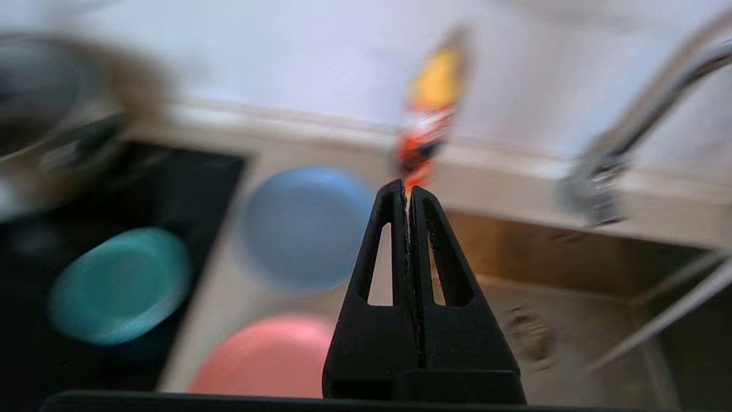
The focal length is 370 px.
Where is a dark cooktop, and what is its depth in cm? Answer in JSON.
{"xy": [166, 189], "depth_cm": 56.8}
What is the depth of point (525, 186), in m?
0.628
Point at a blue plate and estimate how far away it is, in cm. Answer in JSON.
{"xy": [306, 213], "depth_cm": 57.4}
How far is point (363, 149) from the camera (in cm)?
64.3
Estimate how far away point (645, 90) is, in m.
0.498
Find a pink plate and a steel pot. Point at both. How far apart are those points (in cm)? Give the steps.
Pink plate: pixel (265, 364), depth ≈ 44.7 cm
Steel pot: pixel (62, 122), depth ≈ 49.9 cm
Offset across the image ≈ 42.1 cm
Depth offset = 49.9 - 44.7 = 5.2 cm
Distance = √(offset across the image² + depth offset²) = √(42.1² + 5.2²) = 42.4 cm
